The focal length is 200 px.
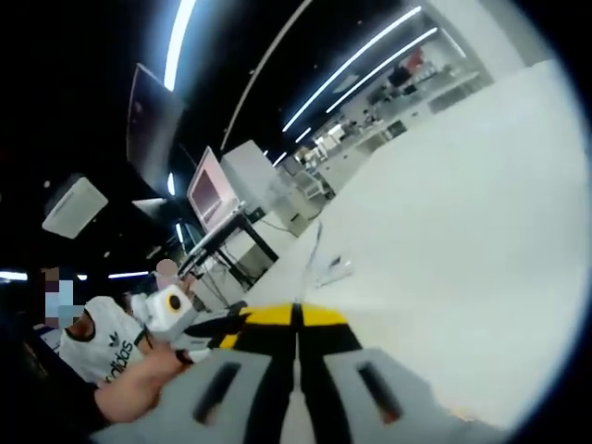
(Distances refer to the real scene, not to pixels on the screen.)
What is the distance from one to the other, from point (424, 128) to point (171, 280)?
8.095ft

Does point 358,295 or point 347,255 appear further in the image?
point 347,255

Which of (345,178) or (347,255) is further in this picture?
(345,178)

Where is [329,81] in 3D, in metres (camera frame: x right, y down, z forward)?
(0.868, -3.431, 3.903)

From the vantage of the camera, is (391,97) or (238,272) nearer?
(238,272)

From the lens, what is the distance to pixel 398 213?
0.275 m

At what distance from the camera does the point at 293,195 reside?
3784mm

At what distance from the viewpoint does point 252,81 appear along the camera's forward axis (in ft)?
8.364

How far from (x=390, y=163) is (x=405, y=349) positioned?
545 mm

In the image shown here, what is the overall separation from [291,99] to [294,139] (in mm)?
1297

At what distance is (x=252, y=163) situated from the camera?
470.3 cm

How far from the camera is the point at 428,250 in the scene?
0.542 feet

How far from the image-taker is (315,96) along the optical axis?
4290mm

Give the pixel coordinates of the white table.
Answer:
(462, 204)

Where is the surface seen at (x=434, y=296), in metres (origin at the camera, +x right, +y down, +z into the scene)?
(0.113, 0.063, 0.119)

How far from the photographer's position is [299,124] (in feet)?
16.223

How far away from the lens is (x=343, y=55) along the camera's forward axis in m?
3.024

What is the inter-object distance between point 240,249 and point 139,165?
132.9cm
